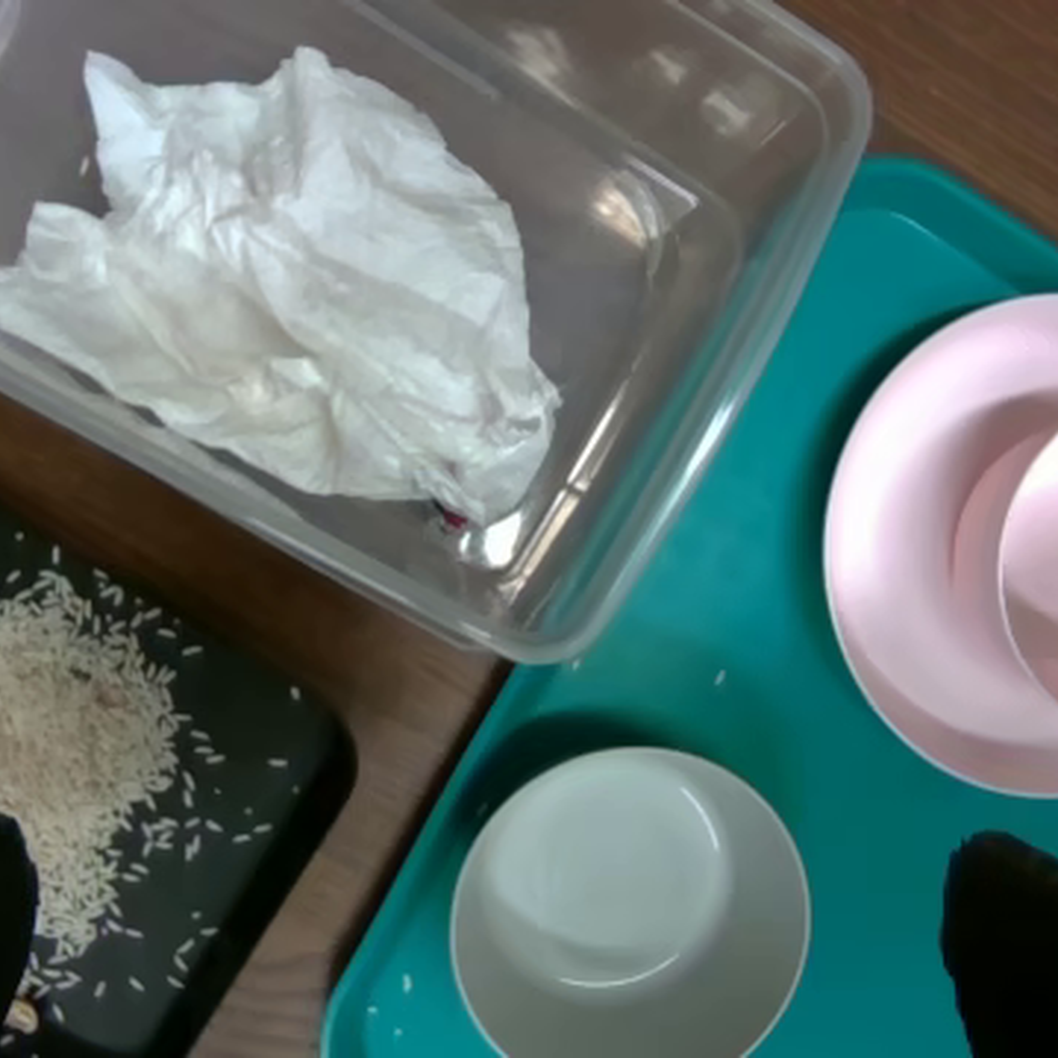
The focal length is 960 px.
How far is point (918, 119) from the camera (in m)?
0.366
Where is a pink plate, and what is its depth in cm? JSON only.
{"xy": [1035, 357], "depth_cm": 36.0}
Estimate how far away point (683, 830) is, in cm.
35.7
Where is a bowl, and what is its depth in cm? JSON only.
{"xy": [630, 900], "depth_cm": 35.7}
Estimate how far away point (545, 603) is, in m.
0.339
